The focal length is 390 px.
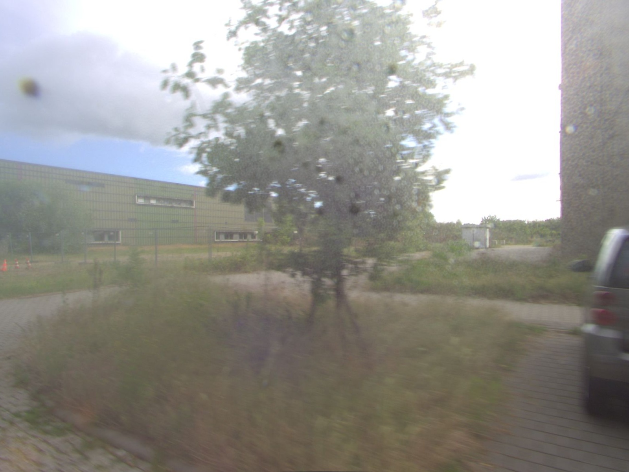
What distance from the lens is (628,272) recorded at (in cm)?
296

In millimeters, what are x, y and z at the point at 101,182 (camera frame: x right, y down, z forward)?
(-29120, -6991, 53569)

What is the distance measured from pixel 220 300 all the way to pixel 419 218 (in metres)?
3.91

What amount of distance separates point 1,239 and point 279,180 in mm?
38574

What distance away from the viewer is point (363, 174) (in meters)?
3.92

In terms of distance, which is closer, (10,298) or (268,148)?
(268,148)

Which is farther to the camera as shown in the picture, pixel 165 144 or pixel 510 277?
pixel 510 277

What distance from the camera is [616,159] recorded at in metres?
13.1

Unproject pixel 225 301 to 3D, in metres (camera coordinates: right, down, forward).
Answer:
(-1.59, 1.12, 6.94)

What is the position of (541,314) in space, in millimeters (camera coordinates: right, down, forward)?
(4013, 1334, 6709)

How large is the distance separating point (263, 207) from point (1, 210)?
36739 millimetres

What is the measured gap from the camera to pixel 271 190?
15.6 ft

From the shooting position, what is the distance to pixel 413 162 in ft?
11.8

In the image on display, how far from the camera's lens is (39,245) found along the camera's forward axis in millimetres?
36137

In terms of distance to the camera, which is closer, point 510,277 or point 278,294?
point 278,294

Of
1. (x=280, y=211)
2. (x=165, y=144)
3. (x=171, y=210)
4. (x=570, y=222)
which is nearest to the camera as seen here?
(x=165, y=144)

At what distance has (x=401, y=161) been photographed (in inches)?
141

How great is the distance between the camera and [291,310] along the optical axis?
678 centimetres

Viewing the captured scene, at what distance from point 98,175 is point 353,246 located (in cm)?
5863

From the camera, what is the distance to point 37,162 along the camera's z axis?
155 feet

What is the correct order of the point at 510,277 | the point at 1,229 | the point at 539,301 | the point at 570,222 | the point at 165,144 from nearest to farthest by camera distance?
the point at 165,144
the point at 539,301
the point at 510,277
the point at 570,222
the point at 1,229

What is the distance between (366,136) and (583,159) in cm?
1391

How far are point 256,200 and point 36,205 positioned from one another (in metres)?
36.0
